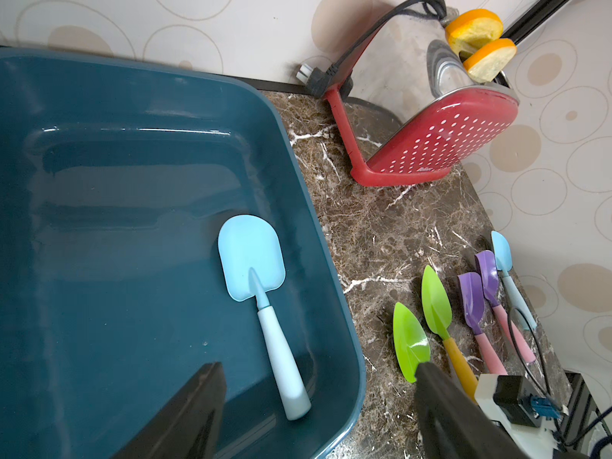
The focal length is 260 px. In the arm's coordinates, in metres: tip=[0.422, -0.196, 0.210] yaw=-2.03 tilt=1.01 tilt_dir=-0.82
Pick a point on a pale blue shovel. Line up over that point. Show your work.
Pale blue shovel: pixel (249, 244)
Where the gripper would land: (221, 366)
Offset right in the picture ≈ 0.009 m
Offset up in the picture ≈ 0.115 m
Picture right, in the arm's axes = (cos(yaw), sin(yaw)) = (cos(-2.03), sin(-2.03)) = (-0.443, -0.896)
Picture up, in the arm's axes = (-sin(yaw), cos(yaw)) = (0.896, -0.443)
Move = offset right × picture right + offset up × picture up = 0.009 × (-0.443, -0.896) + 0.115 × (0.896, -0.443) = (0.099, -0.059) m
New position = tip + move = (0.422, -0.196) + (0.099, -0.059) = (0.521, -0.255) m
Distance to move = √(0.099² + (-0.059)²) = 0.115 m
Already lined up (within 0.02 m)? 0.115 ≥ 0.02, so no
